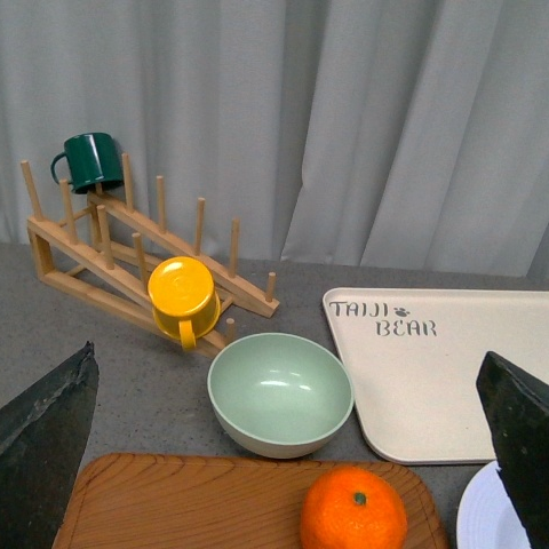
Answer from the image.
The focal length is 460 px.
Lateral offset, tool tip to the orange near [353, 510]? About 0.065 m right.
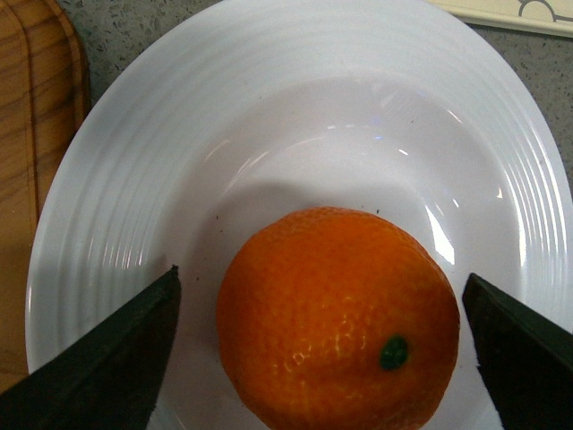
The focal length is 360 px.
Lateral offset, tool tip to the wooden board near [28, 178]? About 0.089 m left.
